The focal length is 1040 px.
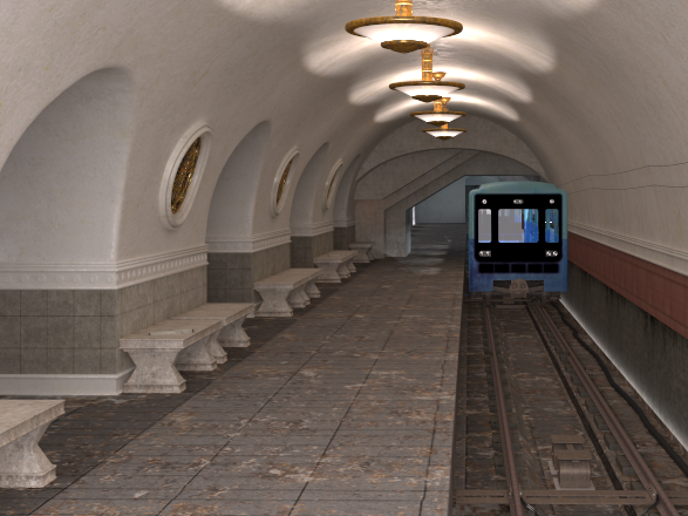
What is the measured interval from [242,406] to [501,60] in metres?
7.96

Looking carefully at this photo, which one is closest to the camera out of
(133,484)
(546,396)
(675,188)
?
(133,484)

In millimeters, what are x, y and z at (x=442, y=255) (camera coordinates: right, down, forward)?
(2974, -89, 31312)

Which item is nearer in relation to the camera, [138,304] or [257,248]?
[138,304]

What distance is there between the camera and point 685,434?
11.6 m

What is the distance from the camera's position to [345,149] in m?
23.0

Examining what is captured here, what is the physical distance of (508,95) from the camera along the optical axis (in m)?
19.6

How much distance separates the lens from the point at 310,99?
1550 cm

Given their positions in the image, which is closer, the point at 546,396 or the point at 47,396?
the point at 47,396

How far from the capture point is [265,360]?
38.7ft

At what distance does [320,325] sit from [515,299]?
13214mm

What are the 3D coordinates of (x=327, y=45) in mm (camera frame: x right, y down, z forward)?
(-206, -2646, 12854)

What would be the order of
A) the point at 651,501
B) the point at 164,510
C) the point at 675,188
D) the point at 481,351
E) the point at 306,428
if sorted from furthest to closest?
the point at 481,351 > the point at 675,188 > the point at 651,501 > the point at 306,428 > the point at 164,510

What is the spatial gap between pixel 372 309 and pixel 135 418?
8.23 meters

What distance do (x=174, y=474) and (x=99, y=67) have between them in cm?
306

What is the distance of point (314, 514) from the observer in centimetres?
616

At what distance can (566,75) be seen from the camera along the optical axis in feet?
43.4

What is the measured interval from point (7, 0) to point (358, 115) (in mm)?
14730

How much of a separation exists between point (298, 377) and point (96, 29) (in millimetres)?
4509

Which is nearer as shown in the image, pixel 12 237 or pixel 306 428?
pixel 306 428

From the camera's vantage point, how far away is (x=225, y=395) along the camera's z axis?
32.1ft

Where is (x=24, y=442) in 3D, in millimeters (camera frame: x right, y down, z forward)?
(-2022, 1163, 6934)

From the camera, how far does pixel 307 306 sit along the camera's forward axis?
17316 millimetres
